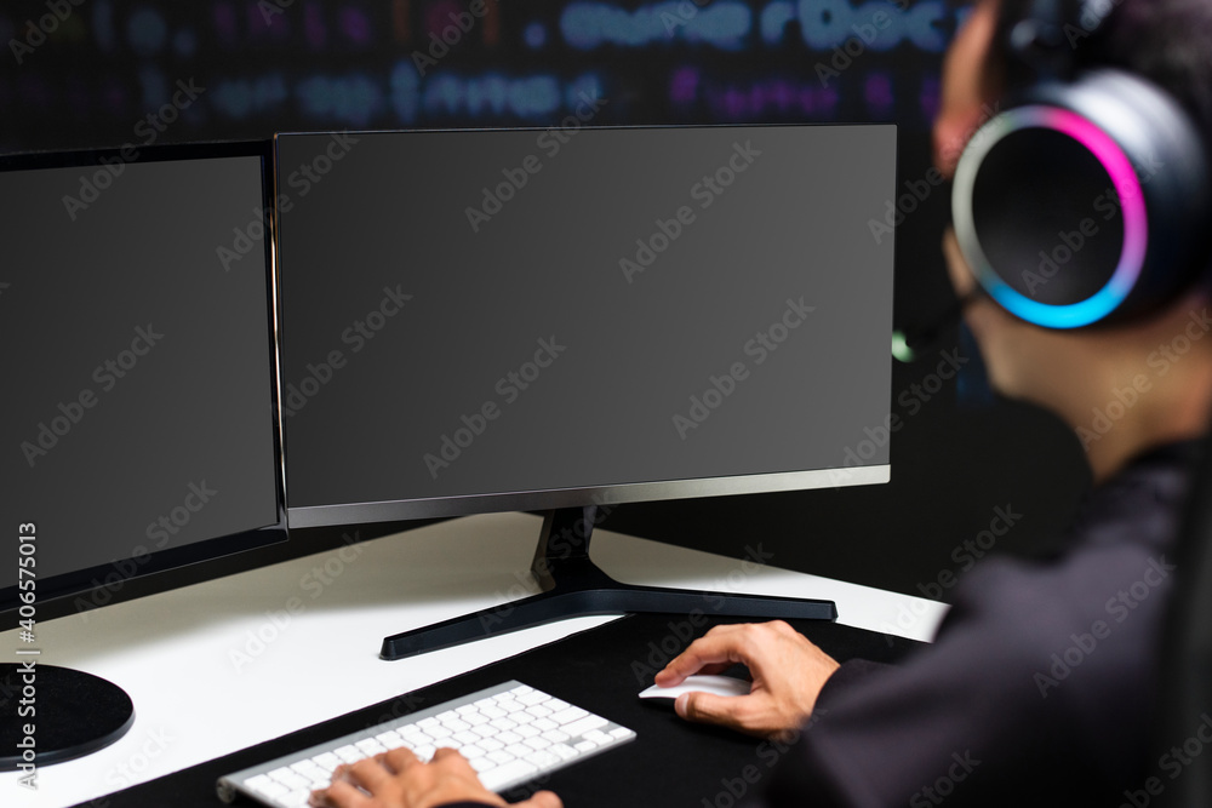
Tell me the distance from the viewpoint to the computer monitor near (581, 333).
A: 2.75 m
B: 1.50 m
B
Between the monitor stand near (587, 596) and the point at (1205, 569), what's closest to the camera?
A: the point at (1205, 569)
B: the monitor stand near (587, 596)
A
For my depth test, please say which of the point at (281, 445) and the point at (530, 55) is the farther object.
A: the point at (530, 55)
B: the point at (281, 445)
A
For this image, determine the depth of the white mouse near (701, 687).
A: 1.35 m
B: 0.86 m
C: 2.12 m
A
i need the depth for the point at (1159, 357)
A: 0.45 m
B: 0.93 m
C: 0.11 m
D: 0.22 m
B
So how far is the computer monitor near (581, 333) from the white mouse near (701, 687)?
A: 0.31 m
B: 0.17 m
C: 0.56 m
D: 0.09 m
A
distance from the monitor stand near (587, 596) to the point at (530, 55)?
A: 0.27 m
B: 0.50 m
B
